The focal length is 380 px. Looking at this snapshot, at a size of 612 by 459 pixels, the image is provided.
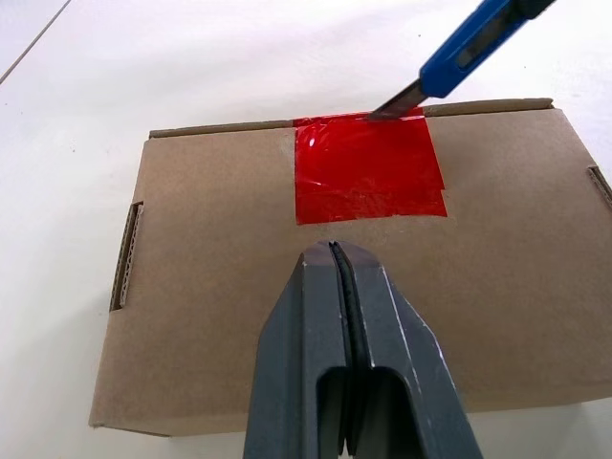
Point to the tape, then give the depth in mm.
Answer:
(369, 177), 126 mm

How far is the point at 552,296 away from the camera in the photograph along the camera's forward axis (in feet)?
0.331

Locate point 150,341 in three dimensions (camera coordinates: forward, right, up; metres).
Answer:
(0.099, -0.041, -0.029)

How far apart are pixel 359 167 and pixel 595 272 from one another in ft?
0.246

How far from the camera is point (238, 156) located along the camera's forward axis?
0.446 feet

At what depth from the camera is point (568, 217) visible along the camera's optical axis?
11.5 centimetres

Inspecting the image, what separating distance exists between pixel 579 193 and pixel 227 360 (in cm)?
11.9

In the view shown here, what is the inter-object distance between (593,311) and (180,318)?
11.0cm

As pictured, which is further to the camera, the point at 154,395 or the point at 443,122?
the point at 443,122

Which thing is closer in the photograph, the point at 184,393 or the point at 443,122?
the point at 184,393

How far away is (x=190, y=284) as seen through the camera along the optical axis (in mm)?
109

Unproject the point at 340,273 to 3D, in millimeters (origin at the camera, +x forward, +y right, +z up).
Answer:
(75, 7, -9)

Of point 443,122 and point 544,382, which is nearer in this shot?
point 544,382

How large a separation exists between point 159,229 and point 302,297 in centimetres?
7.1

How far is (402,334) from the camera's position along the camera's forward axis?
0.062m

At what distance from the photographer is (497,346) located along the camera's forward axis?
95 mm

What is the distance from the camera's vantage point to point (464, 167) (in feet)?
0.420

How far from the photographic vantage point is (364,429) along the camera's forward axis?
0.062 meters
